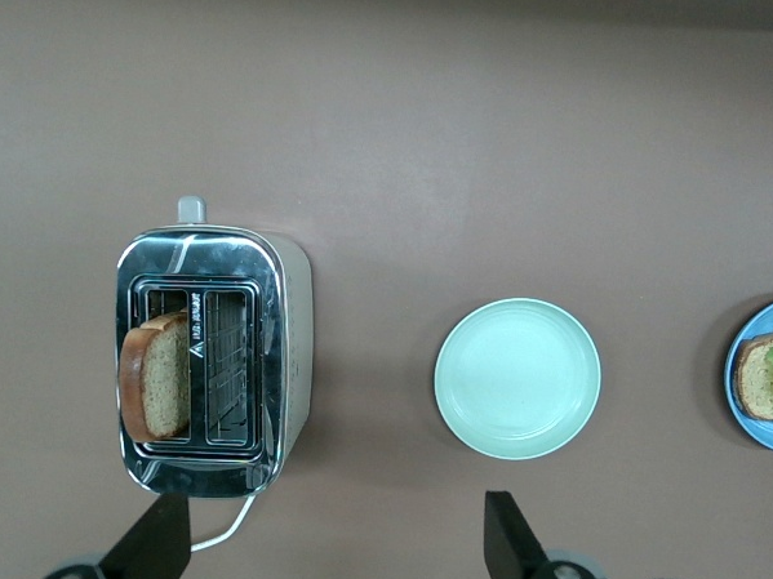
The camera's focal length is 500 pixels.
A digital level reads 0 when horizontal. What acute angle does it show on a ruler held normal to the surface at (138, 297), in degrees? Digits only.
84

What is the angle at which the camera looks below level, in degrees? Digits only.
86

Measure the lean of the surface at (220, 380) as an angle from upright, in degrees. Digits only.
18

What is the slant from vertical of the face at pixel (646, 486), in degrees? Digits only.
90

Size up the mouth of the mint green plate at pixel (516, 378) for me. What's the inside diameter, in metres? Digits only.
0.18

